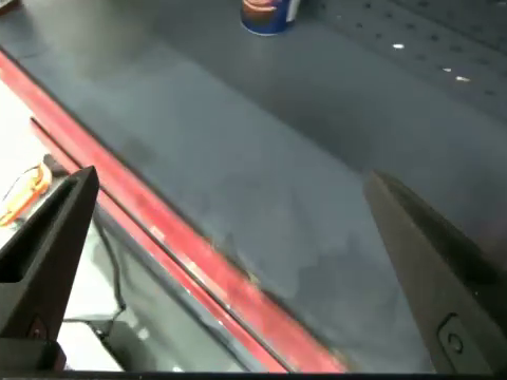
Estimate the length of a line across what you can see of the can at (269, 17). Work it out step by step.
Physical span ≈ 6.5 cm
Opposite edges: (241, 17), (295, 17)
Apparent span = 295 - 241 = 54 px
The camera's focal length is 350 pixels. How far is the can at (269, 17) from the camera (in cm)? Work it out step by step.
Distance = focal length × physical span / apparent span = 350 × 6.5 / 54 = 42.1 cm
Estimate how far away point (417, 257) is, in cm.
9.0
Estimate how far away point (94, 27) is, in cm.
44.2
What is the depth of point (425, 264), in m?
0.09
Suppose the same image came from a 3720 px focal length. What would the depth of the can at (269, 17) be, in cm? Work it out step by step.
Distance = focal length × physical span / apparent span = 3720 × 6.5 / 54 = 447.8 cm
